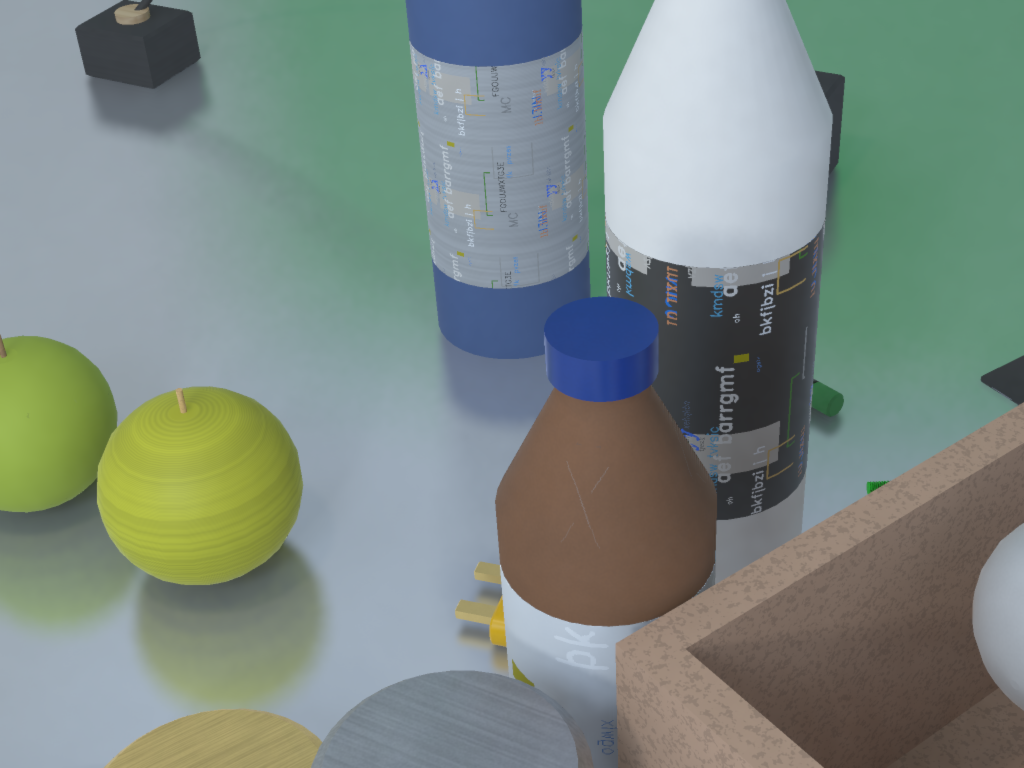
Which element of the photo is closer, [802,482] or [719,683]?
[719,683]

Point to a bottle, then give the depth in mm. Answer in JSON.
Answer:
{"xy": [599, 514], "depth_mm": 404}

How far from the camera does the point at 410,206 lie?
84.8cm

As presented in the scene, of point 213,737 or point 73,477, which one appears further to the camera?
point 73,477

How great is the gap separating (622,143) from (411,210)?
0.363 metres

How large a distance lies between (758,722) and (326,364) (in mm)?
390

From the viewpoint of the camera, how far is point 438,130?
665 mm

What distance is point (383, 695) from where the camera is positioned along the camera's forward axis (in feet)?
1.344

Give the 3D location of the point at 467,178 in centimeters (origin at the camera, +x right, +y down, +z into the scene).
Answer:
(-2.0, -9.1, 67.0)

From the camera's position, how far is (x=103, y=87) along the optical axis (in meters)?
1.000

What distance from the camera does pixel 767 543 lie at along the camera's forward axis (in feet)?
1.895

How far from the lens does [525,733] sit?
0.396 meters

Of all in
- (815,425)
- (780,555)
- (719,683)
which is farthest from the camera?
(815,425)

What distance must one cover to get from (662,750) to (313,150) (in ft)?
1.896

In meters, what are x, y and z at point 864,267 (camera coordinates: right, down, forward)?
(0.179, -0.059, 0.771)

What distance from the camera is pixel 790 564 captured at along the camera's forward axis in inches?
16.82

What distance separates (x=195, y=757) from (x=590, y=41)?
0.648m

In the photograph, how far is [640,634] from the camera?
16.09 inches
